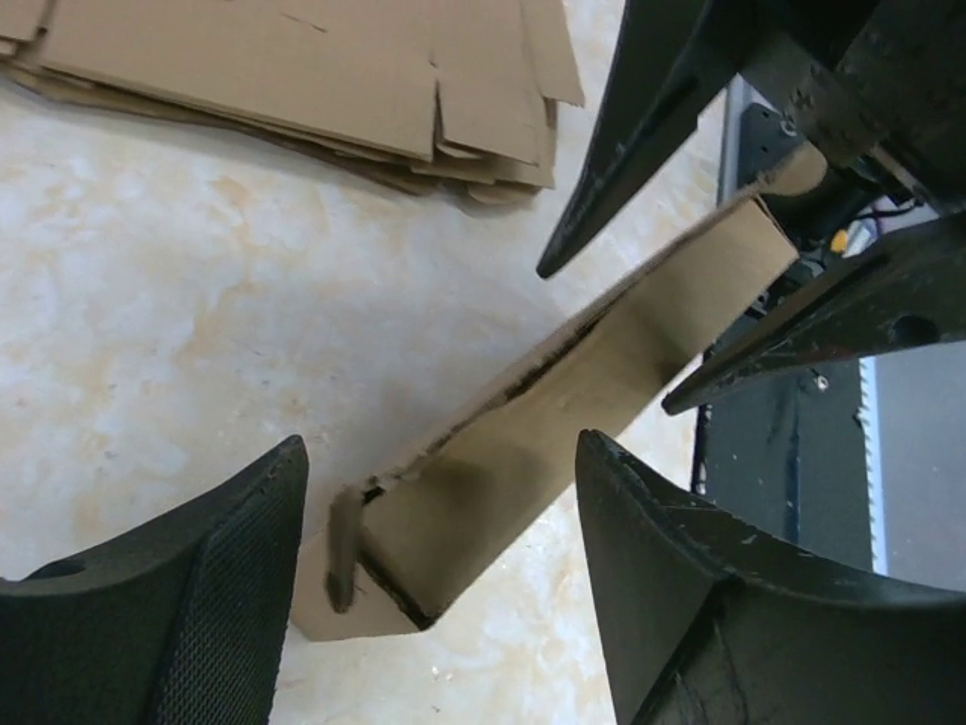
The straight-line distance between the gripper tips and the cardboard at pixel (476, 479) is 1.1cm.
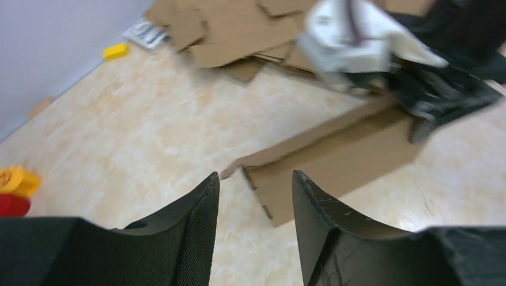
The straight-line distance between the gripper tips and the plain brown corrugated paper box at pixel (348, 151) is 11.5cm.
